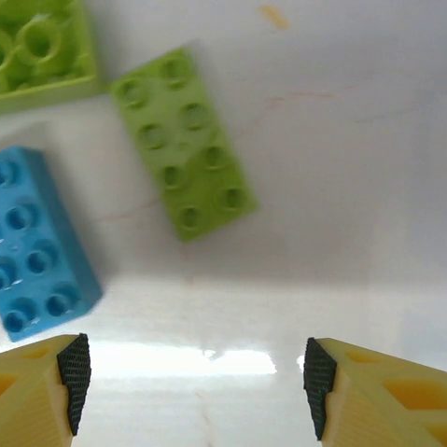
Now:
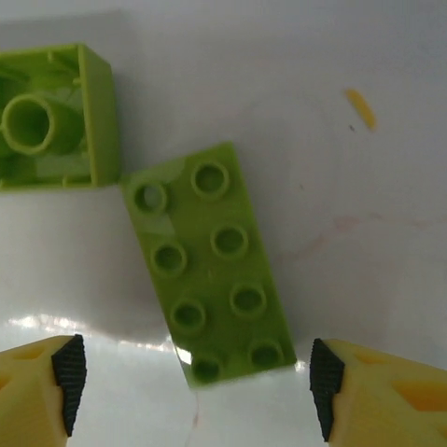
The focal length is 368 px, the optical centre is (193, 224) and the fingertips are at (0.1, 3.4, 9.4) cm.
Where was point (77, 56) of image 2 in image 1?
out of view
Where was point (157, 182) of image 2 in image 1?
[136, 77]
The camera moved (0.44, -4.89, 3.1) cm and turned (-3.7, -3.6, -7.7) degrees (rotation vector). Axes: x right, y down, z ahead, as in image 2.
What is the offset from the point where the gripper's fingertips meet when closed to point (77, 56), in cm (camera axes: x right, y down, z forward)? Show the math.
Match in image 1: out of view, so can't triangulate
Depth ≈ 8.2 cm
Right of the camera = (x - centre x) × depth / focal length = (77 - 193) × 8.2 / 368 = -2.6 cm
Down from the camera = (y - centre y) × depth / focal length = (56 - 224) × 8.2 / 368 = -3.7 cm
Offset = (right, down, depth) - fingertips = (-2.6, -3.7, 8.2) - (0.1, 3.4, 9.4) = (-2.7, -7.1, -1.2) cm
Between the fingers? no
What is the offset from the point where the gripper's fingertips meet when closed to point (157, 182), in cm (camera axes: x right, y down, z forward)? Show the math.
Match in image 1: (136, 77)
Lens distortion: small
Corrected for the turn = (136, 77) rotated by (3.7, 3.6, 7.7) degrees = (180, 45)
Disparity in y = 45 - 182 = -137 px
Pixels from centre = 45 - 224 = -179 px
Depth = (focal length × move down - pixels from centre × move ahead) / disparity = (368 × (-4.89) - (-179) × 3.1) / (-137) = (-1799.52 - (-554.9)) / (-137) = -1244.62 / (-137) = 9.1 cm
Right of the camera = (x - centre x) × depth / focal length = (157 - 193) × 9.1 / 368 = -0.9 cm
Down from the camera = (y - centre y) × depth / focal length = (182 - 224) × 9.1 / 368 = -1.0 cm
Offset = (right, down, depth) - fingertips = (-0.9, -1.0, 9.1) - (0.1, 3.4, 9.4) = (-1.0, -4.4, -0.3) cm
Between the fingers? no
